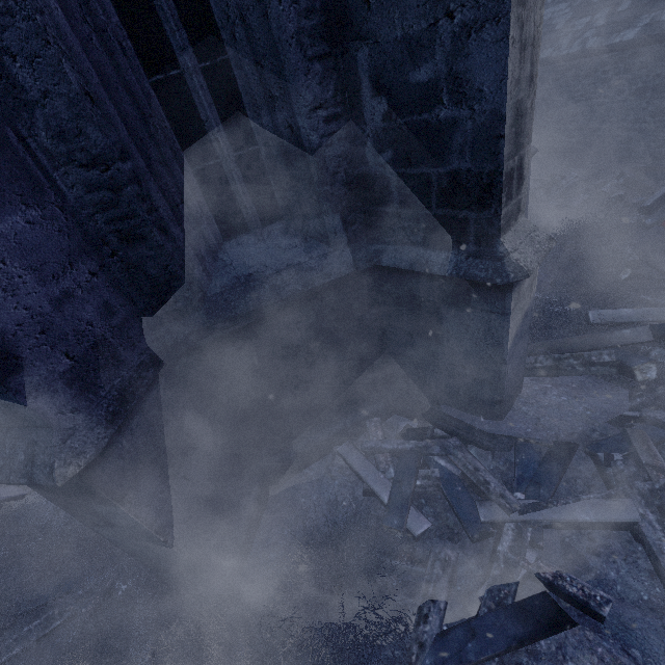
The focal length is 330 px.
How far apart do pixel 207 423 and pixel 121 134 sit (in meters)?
2.51

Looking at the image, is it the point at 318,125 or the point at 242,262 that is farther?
the point at 242,262

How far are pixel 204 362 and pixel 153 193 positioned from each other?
4.64 ft

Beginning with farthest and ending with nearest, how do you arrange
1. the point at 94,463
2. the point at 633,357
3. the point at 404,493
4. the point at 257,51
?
the point at 633,357 → the point at 404,493 → the point at 257,51 → the point at 94,463

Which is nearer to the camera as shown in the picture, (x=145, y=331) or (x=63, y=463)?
(x=63, y=463)

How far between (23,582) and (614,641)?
18.5ft

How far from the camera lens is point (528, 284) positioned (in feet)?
9.41

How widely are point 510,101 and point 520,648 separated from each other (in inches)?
153

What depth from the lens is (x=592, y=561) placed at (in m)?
2.86

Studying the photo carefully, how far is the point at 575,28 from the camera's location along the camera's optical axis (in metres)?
10.1

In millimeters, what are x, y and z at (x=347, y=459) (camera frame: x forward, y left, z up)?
(4027, -182, -1542)

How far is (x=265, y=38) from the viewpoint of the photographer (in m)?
2.36

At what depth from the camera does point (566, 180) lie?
8.67 meters

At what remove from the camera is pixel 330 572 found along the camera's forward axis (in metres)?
3.11

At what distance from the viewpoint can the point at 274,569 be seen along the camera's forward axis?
3.32m

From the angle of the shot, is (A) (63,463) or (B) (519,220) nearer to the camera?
(A) (63,463)

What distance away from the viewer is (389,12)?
215cm

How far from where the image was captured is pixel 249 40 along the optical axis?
94.5 inches

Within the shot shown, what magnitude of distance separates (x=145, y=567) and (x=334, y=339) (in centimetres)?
312

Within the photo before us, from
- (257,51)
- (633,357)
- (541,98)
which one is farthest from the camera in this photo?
(541,98)

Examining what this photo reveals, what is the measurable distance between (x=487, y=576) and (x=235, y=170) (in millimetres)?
4229

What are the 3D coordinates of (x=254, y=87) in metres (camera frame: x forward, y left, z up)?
(2.59, 0.61, 1.91)

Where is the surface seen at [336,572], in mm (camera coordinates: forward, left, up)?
(3068, -34, -2210)
